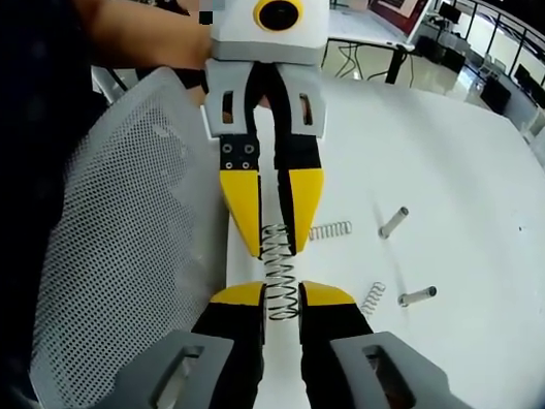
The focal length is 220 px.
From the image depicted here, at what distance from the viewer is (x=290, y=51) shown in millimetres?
119

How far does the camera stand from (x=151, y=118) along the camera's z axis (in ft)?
0.638

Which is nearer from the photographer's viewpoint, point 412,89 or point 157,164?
point 157,164

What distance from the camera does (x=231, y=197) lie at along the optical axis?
0.373 ft

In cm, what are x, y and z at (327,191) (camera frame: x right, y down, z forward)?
(7.6, -1.7, 29.3)

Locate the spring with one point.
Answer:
(281,271)

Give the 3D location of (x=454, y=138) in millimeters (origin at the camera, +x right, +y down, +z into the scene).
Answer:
(442, -149, 375)

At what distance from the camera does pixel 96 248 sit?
132mm

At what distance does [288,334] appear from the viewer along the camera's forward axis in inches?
7.78

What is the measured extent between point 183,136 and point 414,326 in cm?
36.4

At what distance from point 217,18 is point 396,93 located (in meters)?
0.555

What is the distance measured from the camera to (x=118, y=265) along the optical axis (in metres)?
0.148

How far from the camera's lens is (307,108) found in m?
0.133

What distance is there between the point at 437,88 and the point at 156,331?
3712 mm

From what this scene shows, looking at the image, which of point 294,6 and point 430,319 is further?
point 430,319

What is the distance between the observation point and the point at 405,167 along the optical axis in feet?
1.045

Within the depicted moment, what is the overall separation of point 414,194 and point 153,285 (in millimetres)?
363

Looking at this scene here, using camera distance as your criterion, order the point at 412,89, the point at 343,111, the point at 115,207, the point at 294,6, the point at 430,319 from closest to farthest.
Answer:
the point at 294,6 < the point at 115,207 < the point at 430,319 < the point at 343,111 < the point at 412,89
